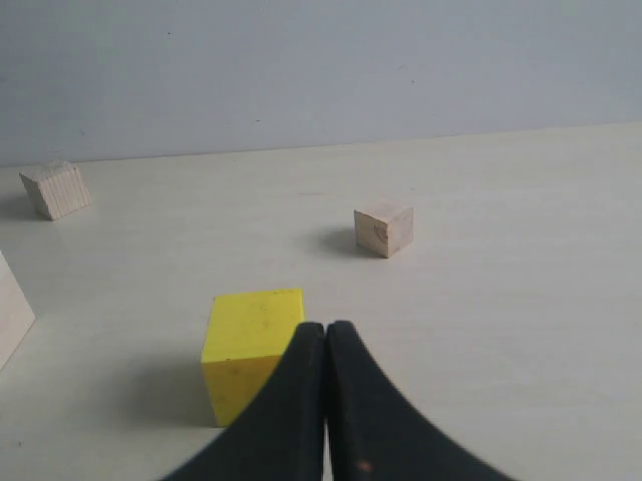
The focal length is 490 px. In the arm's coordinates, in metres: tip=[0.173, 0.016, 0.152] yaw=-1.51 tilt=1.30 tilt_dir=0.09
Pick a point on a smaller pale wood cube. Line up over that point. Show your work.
Smaller pale wood cube: at (382, 224)
Spot straight below the gripper: below the image
Gap right in the image ≈ 0.045 m
Gap up in the image ≈ 0.276 m
Image right, in the arm's axes = (cos(yaw), sin(yaw)) = (cos(-1.51), sin(-1.51)) = (0.061, -0.998)
Image up, in the arm's axes = (-sin(yaw), cos(yaw)) = (0.998, 0.061)
Move = gap right × image right + gap up × image up = 0.045 × (0.061, -0.998) + 0.276 × (0.998, 0.061) = (0.278, -0.028) m
Target = tip + move = (0.173, 0.016) + (0.278, -0.028) = (0.451, -0.012) m
Length of the move = √(0.278² + (-0.028)²) = 0.279 m
Lined up already (within 0.02 m)? 0.279 ≥ 0.02, so no
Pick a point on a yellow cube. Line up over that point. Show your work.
Yellow cube: at (253, 325)
Spot straight below the gripper: below the image
Gap right in the image ≈ -0.052 m
Gap up in the image ≈ 0.135 m
Image right, in the arm's axes = (cos(yaw), sin(yaw)) = (cos(-1.51), sin(-1.51)) = (0.061, -0.998)
Image up, in the arm's axes = (-sin(yaw), cos(yaw)) = (0.998, 0.061)
Move = gap right × image right + gap up × image up = -0.052 × (0.061, -0.998) + 0.135 × (0.998, 0.061) = (0.132, 0.060) m
Target = tip + move = (0.173, 0.016) + (0.132, 0.060) = (0.305, 0.076) m
Length of the move = √(0.132² + 0.060²) = 0.145 m
Lined up already (within 0.02 m)? 0.145 ≥ 0.02, so no
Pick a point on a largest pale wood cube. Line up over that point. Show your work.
Largest pale wood cube: at (16, 315)
Spot straight below the gripper: below the image
Gap right in the image ≈ -0.258 m
Gap up in the image ≈ 0.206 m
Image right, in the arm's axes = (cos(yaw), sin(yaw)) = (cos(-1.51), sin(-1.51)) = (0.061, -0.998)
Image up, in the arm's axes = (-sin(yaw), cos(yaw)) = (0.998, 0.061)
Move = gap right × image right + gap up × image up = -0.258 × (0.061, -0.998) + 0.206 × (0.998, 0.061) = (0.190, 0.270) m
Target = tip + move = (0.173, 0.016) + (0.190, 0.270) = (0.363, 0.286) m
Length of the move = √(0.190² + 0.270²) = 0.330 m
Lined up already (within 0.02 m)? 0.330 ≥ 0.02, so no
